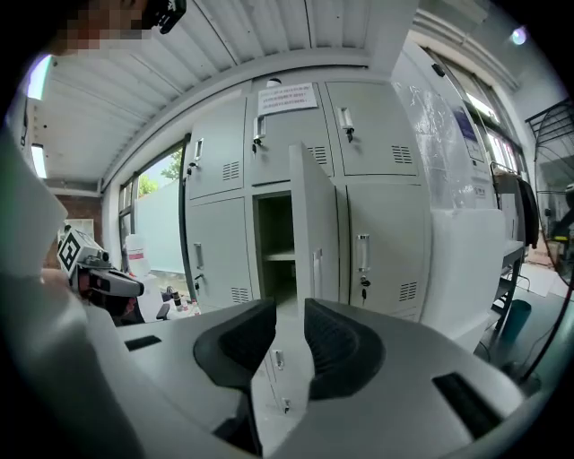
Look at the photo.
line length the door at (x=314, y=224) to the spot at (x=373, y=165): 34 centimetres
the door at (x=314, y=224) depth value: 18 centimetres
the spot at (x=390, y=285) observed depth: 35 centimetres
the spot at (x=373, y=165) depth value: 35 centimetres
